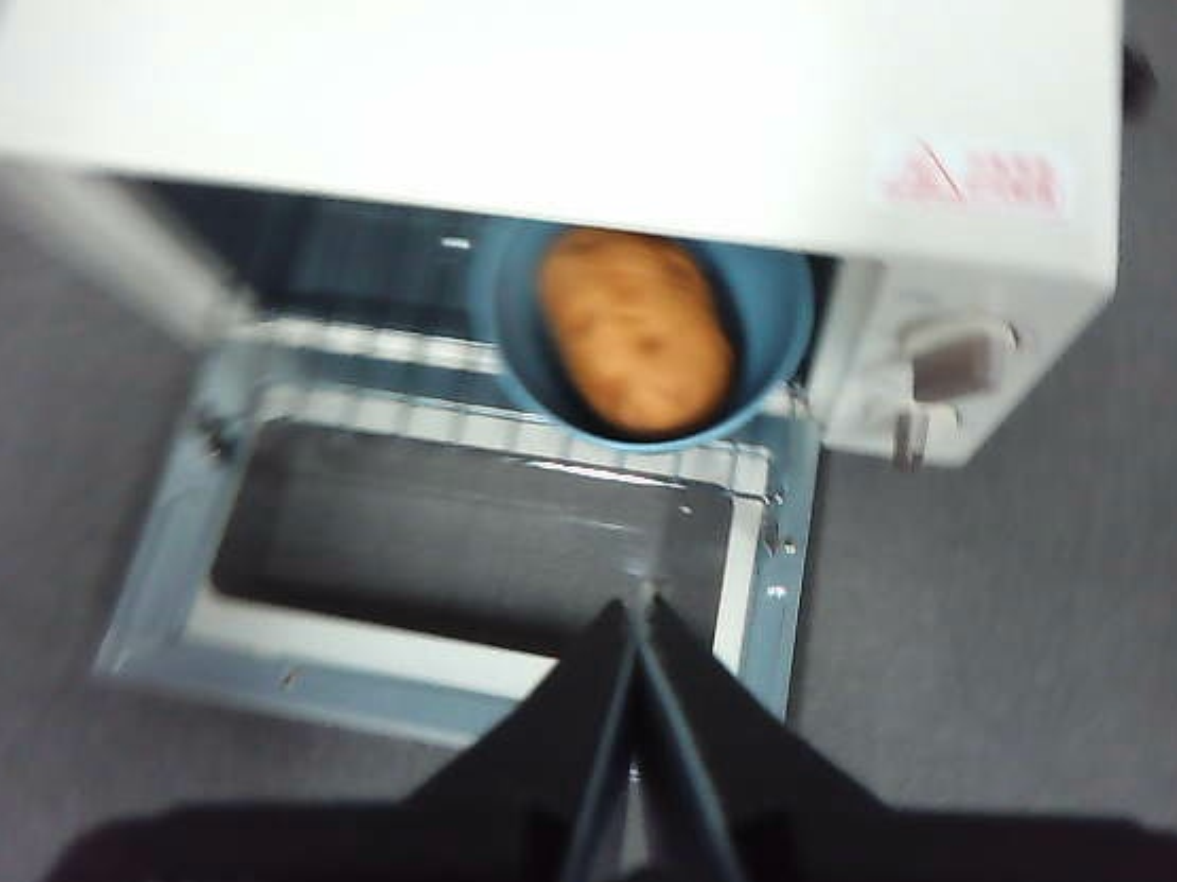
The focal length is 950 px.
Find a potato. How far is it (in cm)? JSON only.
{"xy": [630, 306], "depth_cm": 34.0}
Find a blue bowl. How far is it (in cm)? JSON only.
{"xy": [762, 289], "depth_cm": 35.7}
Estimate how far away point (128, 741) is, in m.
0.443
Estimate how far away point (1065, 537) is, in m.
0.448
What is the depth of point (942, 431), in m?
0.393
